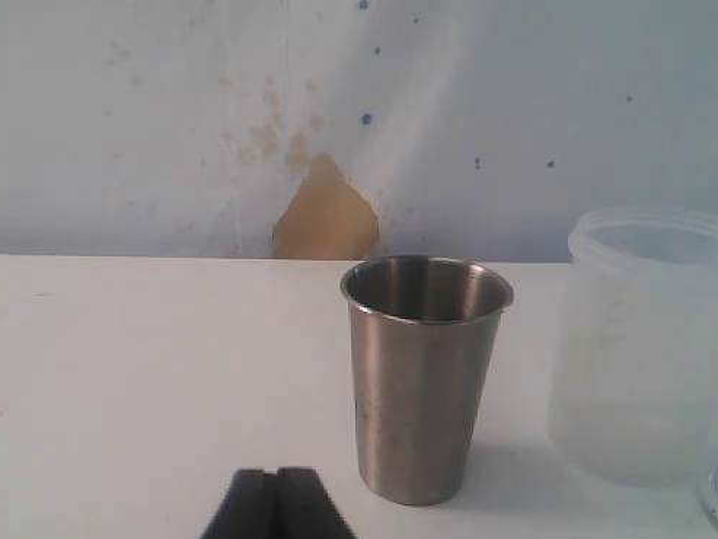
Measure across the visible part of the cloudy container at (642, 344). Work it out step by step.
Real span ≈ 15.9 cm
Edges: (639, 210), (639, 485)
Apparent span = 485 − 210 = 275 px
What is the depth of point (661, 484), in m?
0.42
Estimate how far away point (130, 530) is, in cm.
38.5
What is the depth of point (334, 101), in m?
0.68
